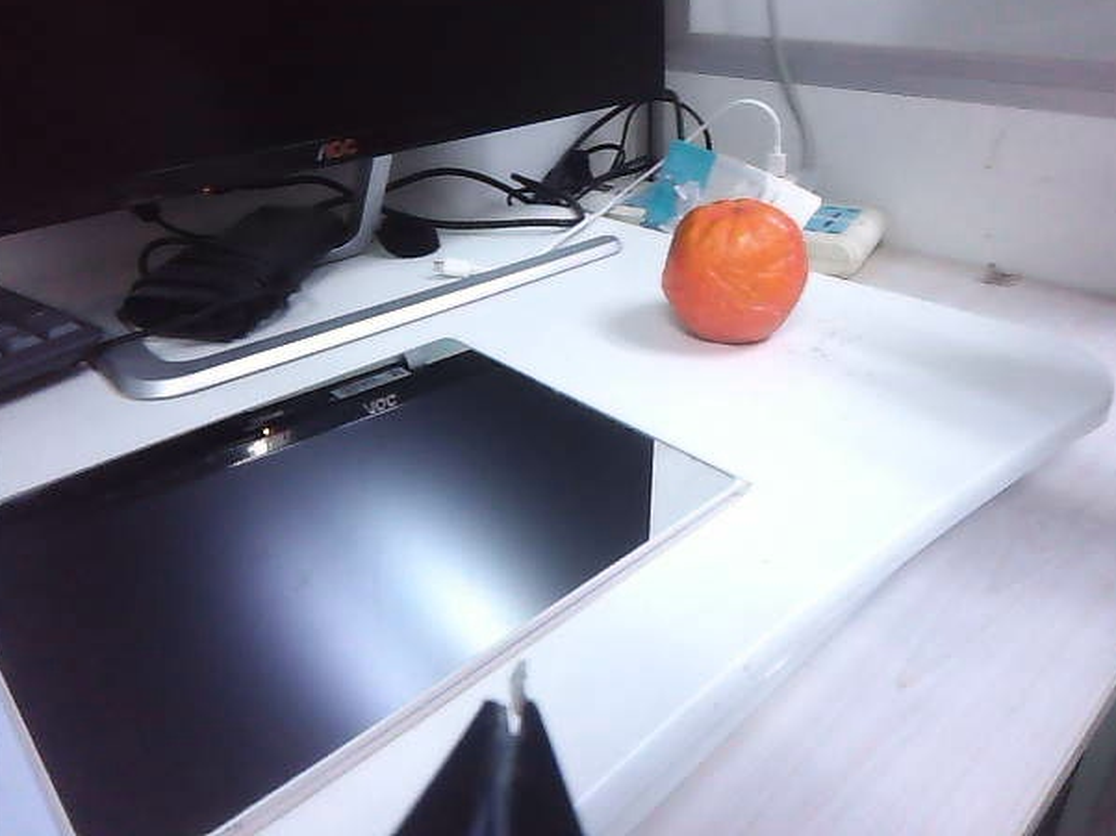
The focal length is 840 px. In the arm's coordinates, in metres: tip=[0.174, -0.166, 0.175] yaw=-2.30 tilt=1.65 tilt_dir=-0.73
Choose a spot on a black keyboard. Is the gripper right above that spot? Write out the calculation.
Black keyboard: at (38, 343)
Where the gripper would land: below the picture
Offset right in the picture ~ -0.266 m
Offset up in the picture ~ 0.307 m
Picture right, in the arm's axes = (cos(yaw), sin(yaw)) = (cos(-2.30), sin(-2.30)) = (-0.666, -0.746)
Picture up, in the arm's axes = (-sin(yaw), cos(yaw)) = (0.746, -0.666)
Move = offset right * picture right + offset up * picture up = -0.266 * (-0.666, -0.746) + 0.307 * (0.746, -0.666) = (0.406, -0.006) m
Target = tip + move = (0.174, -0.166) + (0.406, -0.006) = (0.580, -0.172) m
Distance to move = sqrt(0.406**2 + (-0.006)**2) = 0.406 m
Lined up (within 0.02 m)? 0.406 >= 0.02, so no
